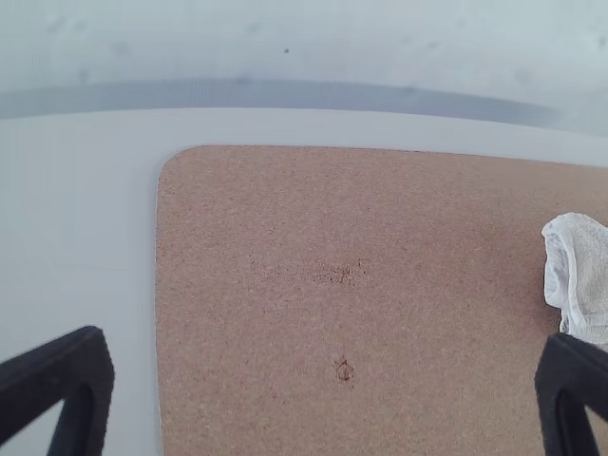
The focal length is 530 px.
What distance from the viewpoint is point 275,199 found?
15.52 inches

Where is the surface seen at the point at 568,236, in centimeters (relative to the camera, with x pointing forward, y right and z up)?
(37.9, 19.3, 0.1)

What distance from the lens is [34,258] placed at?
0.324 meters

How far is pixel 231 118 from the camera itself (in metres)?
0.431

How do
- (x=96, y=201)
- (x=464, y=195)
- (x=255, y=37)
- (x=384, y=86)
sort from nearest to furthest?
(x=96, y=201), (x=464, y=195), (x=255, y=37), (x=384, y=86)

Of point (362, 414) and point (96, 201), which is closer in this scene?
point (362, 414)

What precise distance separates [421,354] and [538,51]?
24.77 inches

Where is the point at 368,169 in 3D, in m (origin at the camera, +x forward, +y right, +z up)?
(0.431, 0.033, 0.056)

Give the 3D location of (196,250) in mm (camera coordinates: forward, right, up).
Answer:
(357, -92, -9)

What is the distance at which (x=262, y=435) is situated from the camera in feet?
0.982

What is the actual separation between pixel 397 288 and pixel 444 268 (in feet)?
0.148

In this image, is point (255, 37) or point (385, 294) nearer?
point (385, 294)

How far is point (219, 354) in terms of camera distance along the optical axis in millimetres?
322

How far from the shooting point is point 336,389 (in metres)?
0.326

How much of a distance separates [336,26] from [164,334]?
52.4 cm

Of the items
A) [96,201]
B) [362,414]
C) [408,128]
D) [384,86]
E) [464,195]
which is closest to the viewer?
[362,414]

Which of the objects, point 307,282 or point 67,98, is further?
point 67,98

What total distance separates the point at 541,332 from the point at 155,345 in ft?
0.954

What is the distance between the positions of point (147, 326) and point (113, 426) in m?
0.073

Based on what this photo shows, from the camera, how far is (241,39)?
0.682 metres

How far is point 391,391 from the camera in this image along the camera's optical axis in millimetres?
333

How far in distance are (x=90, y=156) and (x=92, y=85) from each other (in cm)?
39.4

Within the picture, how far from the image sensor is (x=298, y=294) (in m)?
0.356
